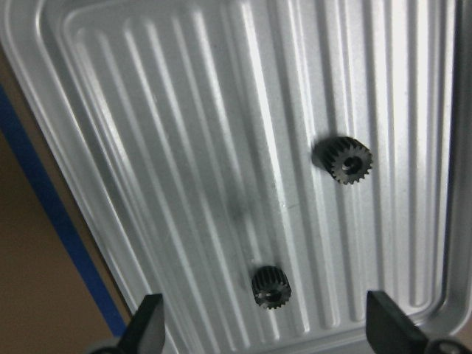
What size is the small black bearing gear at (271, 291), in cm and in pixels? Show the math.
Actual span ≈ 2.3 cm
Endpoints: (263, 267), (277, 307)
Span in the image = √((277 − 263)² + (307 − 267)²) = 42 px
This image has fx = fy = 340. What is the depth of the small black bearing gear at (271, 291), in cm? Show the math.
Distance from the camera = focal length × actual span / span in the image = 340 × 2.3 / 42 = 18.6 cm
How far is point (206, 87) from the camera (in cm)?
15.3
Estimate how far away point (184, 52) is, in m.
0.146
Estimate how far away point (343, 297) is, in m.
0.216
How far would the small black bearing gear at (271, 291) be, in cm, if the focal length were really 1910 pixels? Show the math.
Distance from the camera = focal length × actual span / span in the image = 1910 × 2.3 / 42 = 104.6 cm
